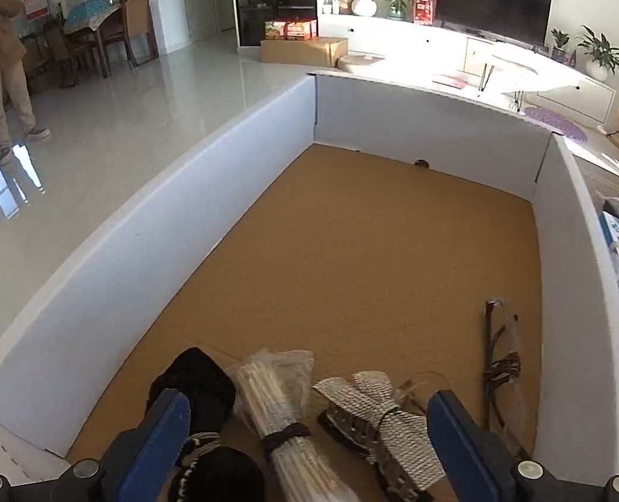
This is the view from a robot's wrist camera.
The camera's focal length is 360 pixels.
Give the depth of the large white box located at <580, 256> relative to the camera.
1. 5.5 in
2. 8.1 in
2
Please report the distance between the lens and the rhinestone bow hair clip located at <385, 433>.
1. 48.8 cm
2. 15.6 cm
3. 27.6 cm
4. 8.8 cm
2
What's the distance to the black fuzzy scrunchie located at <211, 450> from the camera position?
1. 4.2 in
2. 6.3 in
2
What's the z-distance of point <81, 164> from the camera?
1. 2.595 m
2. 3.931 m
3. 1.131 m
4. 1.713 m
4
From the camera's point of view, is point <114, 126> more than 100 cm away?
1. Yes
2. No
1
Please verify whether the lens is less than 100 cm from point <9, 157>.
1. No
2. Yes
1
